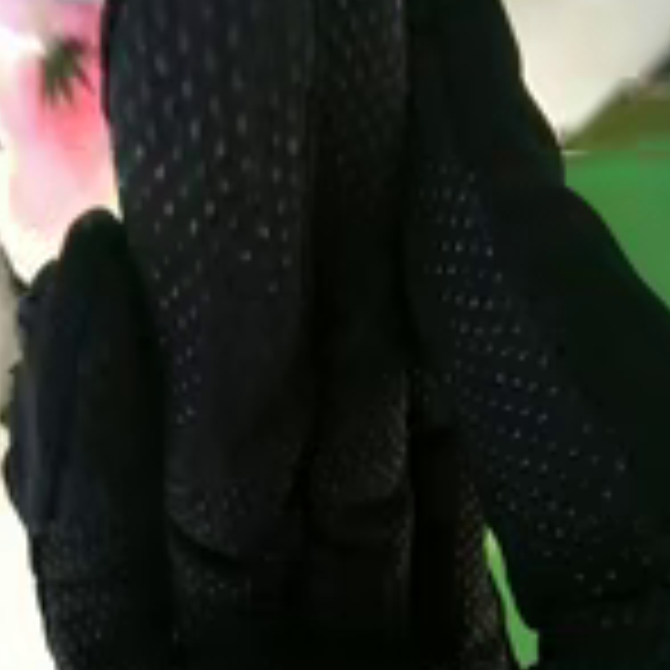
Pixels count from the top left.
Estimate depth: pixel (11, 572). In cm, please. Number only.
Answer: 278.5
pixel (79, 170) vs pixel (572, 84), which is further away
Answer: pixel (572, 84)
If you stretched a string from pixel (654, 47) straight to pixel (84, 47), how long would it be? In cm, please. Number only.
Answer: 20.0
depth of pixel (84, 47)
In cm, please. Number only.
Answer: 13.5
